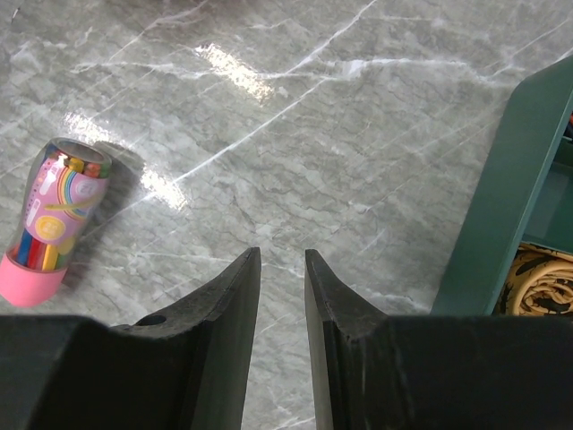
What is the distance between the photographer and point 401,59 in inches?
10.08

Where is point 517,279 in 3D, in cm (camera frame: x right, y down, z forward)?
(14.0, 4.2, 21.7)

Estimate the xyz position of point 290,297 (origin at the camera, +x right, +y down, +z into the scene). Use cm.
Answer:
(-0.2, 7.0, 28.9)

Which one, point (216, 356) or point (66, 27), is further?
point (66, 27)

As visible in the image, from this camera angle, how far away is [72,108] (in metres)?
0.274

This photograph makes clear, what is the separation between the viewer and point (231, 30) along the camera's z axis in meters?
0.259

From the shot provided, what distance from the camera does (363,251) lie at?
0.919 feet

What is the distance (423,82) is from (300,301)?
0.635 feet

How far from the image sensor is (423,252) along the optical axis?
27.8 cm

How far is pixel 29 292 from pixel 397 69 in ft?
1.045

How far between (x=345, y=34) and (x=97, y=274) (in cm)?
27.6

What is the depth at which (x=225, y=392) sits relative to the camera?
84 millimetres

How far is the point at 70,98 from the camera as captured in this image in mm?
273

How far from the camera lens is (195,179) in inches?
10.93

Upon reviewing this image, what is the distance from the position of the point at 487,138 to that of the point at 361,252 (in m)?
0.128

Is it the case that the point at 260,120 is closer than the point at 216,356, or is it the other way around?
the point at 216,356

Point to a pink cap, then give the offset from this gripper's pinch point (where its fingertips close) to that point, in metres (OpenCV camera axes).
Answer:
(32,283), offset (-0.187, 0.033, 0.107)

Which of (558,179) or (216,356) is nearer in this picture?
(216,356)
